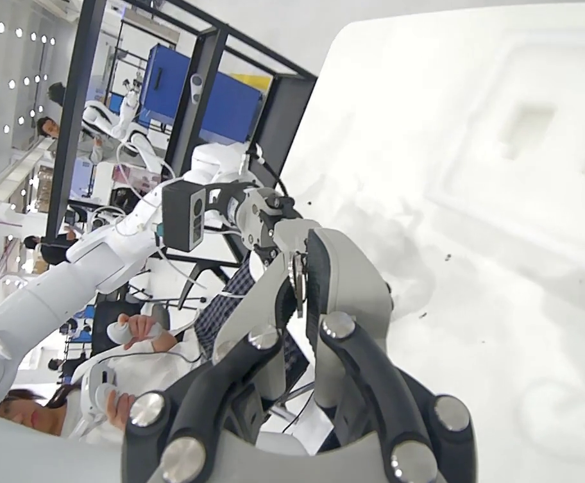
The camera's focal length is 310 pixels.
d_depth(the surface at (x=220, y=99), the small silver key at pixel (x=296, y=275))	194.2 centimeters
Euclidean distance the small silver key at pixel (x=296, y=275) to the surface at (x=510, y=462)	34.9 centimeters
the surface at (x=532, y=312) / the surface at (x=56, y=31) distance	740.1 centimeters
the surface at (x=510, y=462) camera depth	27.7 centimeters
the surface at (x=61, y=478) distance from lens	32.2 centimeters
